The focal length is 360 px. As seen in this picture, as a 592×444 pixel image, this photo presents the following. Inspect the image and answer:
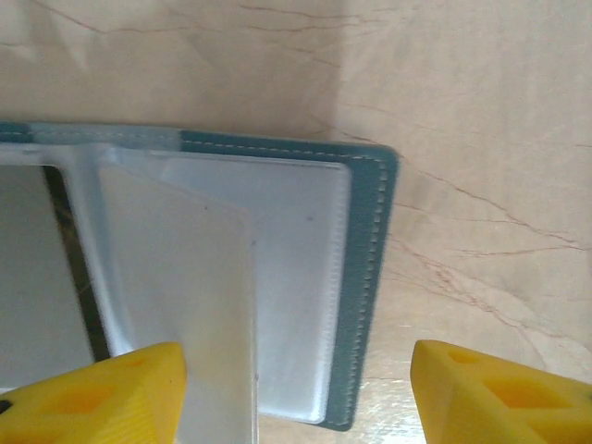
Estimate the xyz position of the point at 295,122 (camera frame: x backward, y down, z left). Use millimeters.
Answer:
(-102, -28, -1)

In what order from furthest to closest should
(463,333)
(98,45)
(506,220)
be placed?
(463,333)
(506,220)
(98,45)

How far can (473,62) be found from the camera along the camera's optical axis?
96mm

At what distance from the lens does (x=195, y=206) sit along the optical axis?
0.100 meters

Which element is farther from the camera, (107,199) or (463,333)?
(463,333)

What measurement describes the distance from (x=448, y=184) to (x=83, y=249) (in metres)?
0.113

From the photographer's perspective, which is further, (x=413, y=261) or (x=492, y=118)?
(x=413, y=261)

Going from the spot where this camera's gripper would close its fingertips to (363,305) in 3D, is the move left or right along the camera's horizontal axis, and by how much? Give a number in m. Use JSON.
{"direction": "right", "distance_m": 0.022}

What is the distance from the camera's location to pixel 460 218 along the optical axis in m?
0.116

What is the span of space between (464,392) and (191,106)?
0.305 feet

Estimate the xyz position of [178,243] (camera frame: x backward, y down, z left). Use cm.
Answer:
(-10.3, 0.6, 3.2)

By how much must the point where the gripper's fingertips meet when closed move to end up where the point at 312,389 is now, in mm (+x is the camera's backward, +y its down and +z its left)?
(-37, 25, -6)

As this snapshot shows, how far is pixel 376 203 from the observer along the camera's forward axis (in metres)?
0.106

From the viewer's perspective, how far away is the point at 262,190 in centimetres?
10.4

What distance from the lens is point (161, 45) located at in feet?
0.305

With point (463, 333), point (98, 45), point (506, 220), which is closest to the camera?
point (98, 45)

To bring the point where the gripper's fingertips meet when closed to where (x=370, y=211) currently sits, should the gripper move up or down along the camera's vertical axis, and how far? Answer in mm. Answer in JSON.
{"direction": "up", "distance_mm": 39}

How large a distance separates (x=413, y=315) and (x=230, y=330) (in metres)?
0.067

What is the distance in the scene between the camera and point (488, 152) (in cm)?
10.7

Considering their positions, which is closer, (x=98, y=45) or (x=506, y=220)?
(x=98, y=45)

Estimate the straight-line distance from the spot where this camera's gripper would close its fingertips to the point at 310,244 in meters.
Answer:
0.034

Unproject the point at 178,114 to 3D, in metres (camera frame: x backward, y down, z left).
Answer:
(-0.101, -0.030, 0.031)

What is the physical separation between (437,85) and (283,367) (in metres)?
0.103

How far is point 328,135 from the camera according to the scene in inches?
4.09

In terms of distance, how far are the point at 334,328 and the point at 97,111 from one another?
0.319ft

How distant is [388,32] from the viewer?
0.093 m

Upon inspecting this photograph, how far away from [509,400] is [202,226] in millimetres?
82
